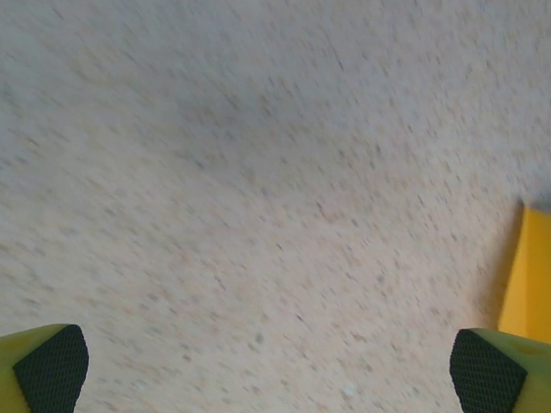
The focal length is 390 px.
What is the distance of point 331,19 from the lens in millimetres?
261

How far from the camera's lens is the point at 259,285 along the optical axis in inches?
8.85

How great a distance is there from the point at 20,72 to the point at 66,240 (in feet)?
0.317

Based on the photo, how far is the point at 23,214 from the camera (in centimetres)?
19.6

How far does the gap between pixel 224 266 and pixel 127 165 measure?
0.261 ft

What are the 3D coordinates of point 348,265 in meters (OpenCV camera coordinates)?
(0.045, 0.037, 0.241)

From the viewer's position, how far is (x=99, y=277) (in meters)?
0.202

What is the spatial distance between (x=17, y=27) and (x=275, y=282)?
0.206 metres

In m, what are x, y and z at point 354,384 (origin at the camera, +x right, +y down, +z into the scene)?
(0.047, 0.107, 0.232)

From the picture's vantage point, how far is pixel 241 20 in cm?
24.3

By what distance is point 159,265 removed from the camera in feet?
0.693

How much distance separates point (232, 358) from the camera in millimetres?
215

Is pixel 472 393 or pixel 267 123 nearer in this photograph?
pixel 472 393

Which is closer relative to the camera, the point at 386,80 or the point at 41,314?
the point at 41,314

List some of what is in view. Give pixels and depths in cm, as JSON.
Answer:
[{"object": "paper plane", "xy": [545, 285], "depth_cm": 25.8}]

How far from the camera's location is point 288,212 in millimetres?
235

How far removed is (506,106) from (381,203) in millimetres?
132

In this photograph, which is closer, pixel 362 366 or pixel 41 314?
pixel 41 314
